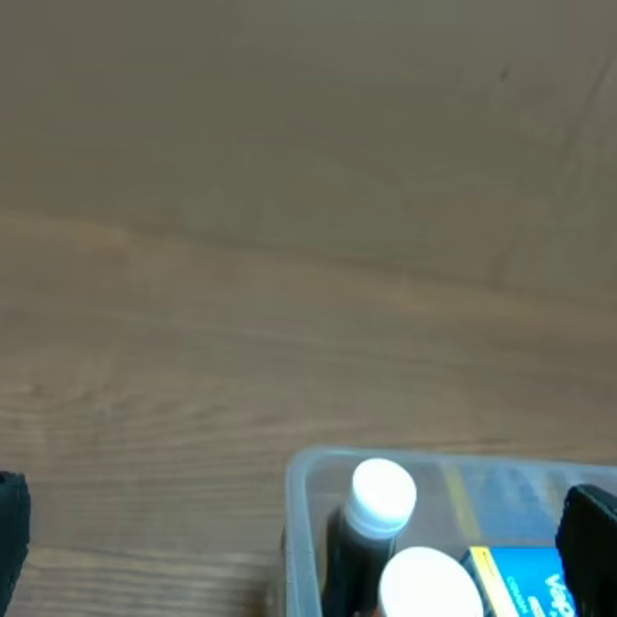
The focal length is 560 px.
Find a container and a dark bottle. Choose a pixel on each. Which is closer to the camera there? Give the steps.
Container: at (491, 497), depth ≈ 31.1 cm
Dark bottle: at (365, 525), depth ≈ 24.2 cm
Compare the depths: 24.2 < 31.1
Closer to the camera: dark bottle
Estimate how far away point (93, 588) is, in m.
0.292
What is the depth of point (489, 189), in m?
0.612
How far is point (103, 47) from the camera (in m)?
0.502
